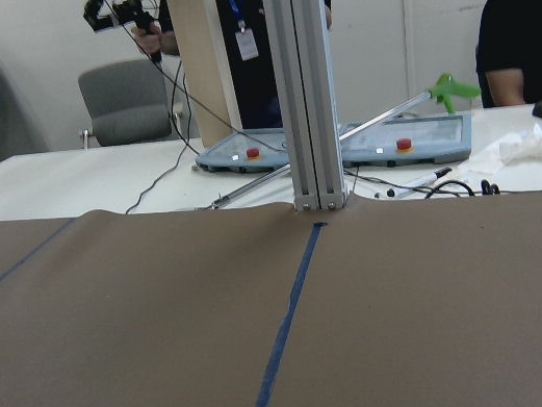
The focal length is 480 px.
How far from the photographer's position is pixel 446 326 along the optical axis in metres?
0.398

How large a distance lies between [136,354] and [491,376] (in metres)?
0.297

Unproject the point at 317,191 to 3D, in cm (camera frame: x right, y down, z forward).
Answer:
(5.9, -1.6, 60.2)

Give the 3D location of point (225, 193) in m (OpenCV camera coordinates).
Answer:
(-0.096, -0.022, 1.010)

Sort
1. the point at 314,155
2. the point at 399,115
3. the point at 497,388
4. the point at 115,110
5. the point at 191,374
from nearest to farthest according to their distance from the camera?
1. the point at 497,388
2. the point at 191,374
3. the point at 314,155
4. the point at 399,115
5. the point at 115,110

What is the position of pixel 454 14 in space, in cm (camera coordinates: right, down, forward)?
(83.4, -86.3, 219.1)

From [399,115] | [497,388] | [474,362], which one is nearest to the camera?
[497,388]

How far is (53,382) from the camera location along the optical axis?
1.393 ft

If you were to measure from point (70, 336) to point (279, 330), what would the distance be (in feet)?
0.702

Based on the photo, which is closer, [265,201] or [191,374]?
[191,374]

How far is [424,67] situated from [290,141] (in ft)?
6.432

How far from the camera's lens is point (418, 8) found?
220.7 cm

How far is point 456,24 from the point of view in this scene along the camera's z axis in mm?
2209

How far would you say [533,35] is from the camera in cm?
130.9

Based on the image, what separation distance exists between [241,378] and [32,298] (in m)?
0.307

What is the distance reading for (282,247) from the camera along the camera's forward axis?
56.1 cm

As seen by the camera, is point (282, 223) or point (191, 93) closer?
point (282, 223)

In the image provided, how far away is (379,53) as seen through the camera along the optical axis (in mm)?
2322

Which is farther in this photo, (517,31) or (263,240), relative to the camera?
(517,31)

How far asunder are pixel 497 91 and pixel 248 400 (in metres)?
1.298

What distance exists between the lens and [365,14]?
2.257 m

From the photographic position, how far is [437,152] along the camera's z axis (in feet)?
3.030

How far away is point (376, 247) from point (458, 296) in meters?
0.116
